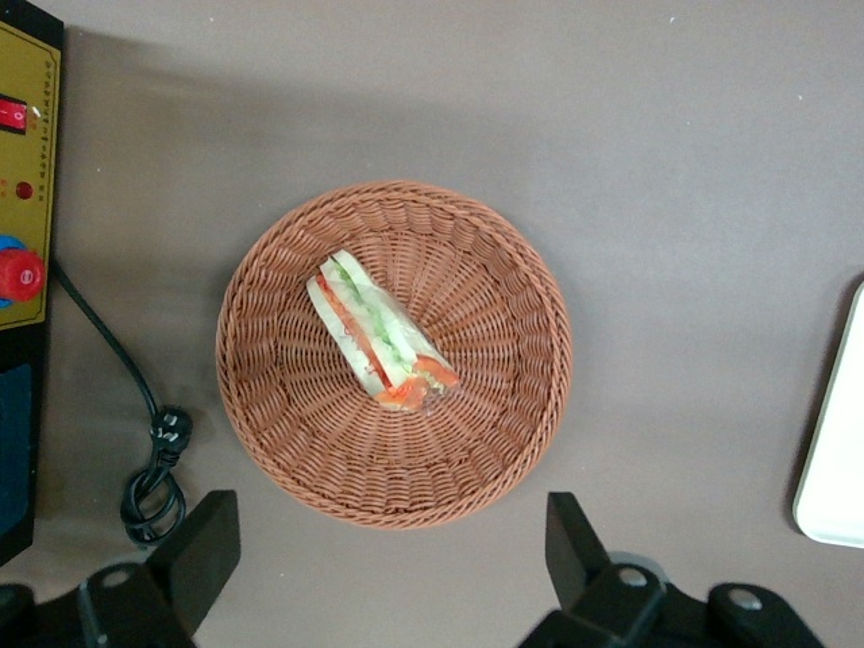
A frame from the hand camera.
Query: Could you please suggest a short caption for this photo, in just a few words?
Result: Wrapped sandwich in a wicker basket
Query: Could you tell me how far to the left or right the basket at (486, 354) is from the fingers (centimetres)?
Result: 6 to the right
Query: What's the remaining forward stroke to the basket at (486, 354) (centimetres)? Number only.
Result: 30
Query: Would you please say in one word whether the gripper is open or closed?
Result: Open
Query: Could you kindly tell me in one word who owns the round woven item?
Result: Unknown
